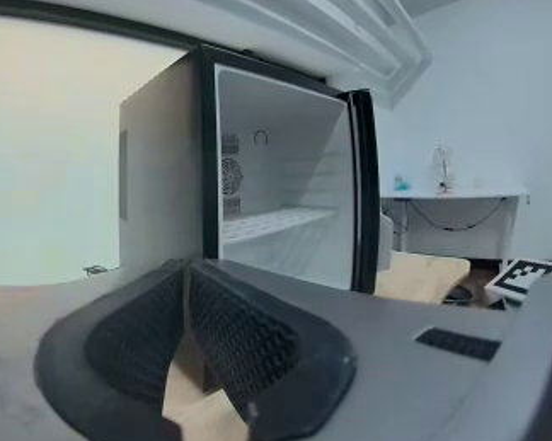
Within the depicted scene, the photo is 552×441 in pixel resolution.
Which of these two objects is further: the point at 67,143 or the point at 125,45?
the point at 125,45

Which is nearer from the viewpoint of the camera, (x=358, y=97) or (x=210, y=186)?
(x=210, y=186)

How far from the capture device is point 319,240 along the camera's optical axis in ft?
2.154

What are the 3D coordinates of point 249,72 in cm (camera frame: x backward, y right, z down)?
(-31.6, -2.6, -19.9)

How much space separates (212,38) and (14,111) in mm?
1066

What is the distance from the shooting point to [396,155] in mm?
2894

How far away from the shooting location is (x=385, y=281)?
77.4cm

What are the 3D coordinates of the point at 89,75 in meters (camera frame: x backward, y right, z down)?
(-0.742, -0.743, -0.570)

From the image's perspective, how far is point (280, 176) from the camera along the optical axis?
691 mm

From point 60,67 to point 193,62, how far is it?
0.910 meters

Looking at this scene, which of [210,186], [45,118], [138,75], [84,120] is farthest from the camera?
[138,75]

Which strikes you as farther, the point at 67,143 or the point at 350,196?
the point at 67,143

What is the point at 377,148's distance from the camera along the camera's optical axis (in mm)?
576

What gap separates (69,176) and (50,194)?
0.106 metres

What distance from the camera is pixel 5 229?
0.623 m

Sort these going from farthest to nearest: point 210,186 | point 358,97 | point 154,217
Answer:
point 358,97 → point 154,217 → point 210,186

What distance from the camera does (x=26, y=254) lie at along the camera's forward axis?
0.699 m

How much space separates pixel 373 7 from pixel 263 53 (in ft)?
2.795

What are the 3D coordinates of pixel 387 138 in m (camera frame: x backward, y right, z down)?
(-2.739, 1.216, -0.788)

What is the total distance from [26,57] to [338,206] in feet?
3.937

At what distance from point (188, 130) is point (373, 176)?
17.23 inches

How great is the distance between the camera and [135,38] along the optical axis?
858 mm

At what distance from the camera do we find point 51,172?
0.716 meters
